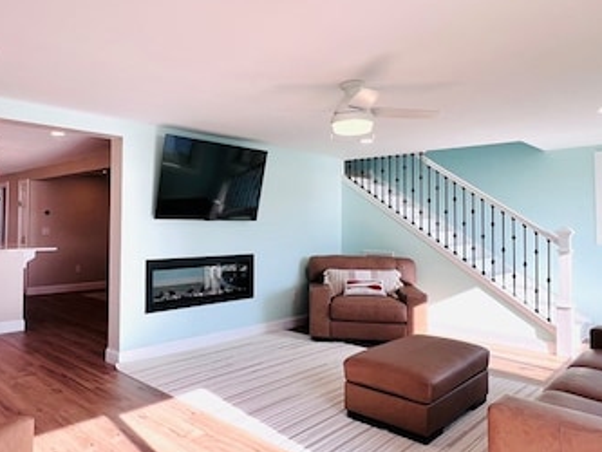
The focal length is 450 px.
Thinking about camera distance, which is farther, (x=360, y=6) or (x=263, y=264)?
(x=263, y=264)

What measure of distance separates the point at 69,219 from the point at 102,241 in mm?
824

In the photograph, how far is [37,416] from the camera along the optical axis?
2.94m

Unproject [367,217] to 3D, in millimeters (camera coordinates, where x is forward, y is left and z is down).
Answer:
(6824, -880, -133)

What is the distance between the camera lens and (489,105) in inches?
159

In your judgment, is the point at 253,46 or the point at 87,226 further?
the point at 87,226

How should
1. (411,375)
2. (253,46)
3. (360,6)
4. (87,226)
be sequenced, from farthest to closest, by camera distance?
(87,226) → (411,375) → (253,46) → (360,6)

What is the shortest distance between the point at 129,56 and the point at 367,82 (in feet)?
5.27

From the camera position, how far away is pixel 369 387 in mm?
3248

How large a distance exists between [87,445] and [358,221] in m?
4.96

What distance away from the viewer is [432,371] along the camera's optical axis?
3.11 metres

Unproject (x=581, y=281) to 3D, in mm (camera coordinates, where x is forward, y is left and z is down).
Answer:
(6537, -3430, 674)

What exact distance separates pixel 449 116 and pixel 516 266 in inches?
124

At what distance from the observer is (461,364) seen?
3364mm

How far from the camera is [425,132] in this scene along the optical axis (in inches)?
200

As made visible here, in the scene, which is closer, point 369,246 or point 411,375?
point 411,375

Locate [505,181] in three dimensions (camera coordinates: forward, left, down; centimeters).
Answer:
(703, -278, -65)

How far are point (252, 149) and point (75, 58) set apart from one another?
2.83 meters

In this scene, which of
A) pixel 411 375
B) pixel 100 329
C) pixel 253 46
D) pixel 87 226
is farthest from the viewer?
pixel 87 226

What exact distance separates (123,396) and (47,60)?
8.29 ft

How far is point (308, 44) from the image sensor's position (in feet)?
8.06

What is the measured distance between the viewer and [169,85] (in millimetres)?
3080

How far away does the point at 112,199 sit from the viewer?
4.28 meters
